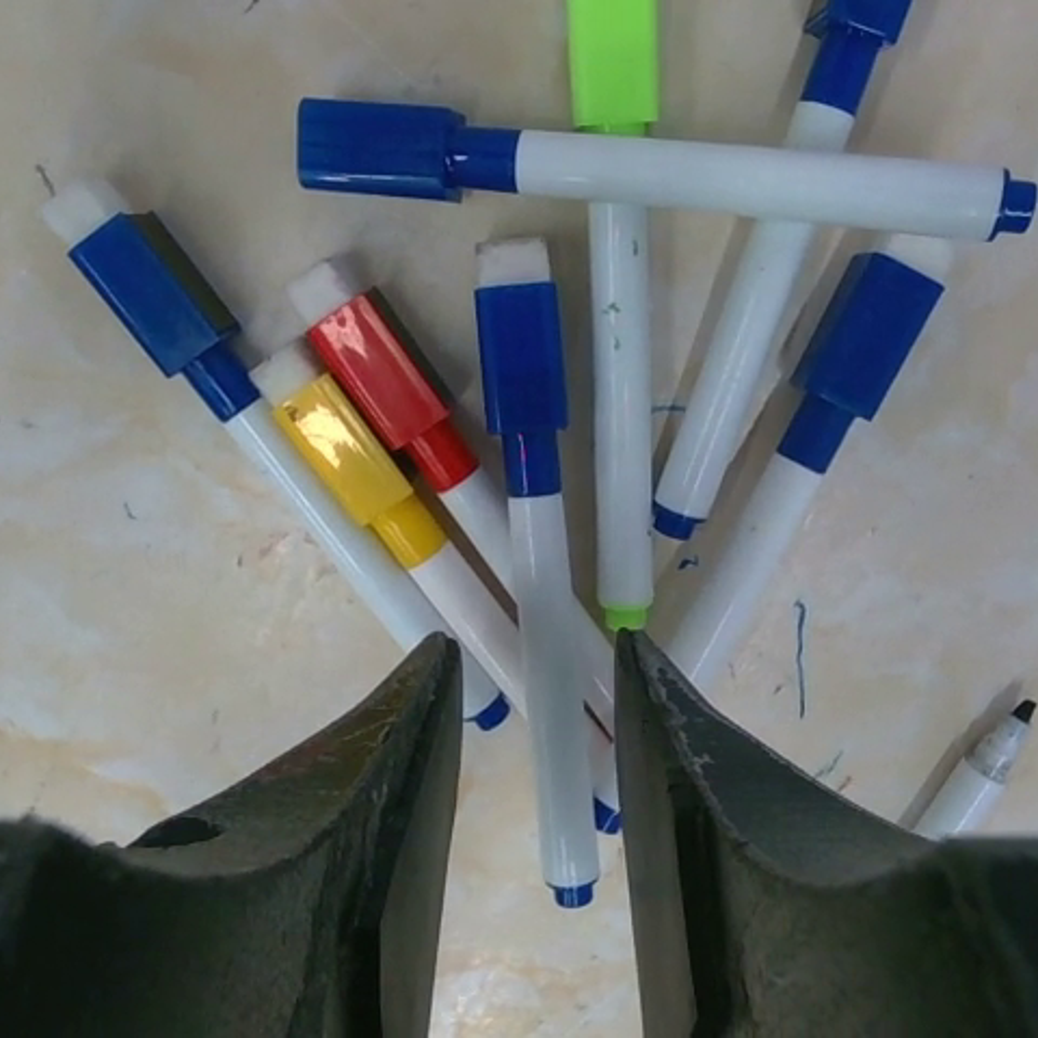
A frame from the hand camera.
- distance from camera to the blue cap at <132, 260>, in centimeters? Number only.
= 13.9
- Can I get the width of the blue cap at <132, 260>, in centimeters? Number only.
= 1.4
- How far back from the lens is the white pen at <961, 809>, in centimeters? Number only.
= 18.0
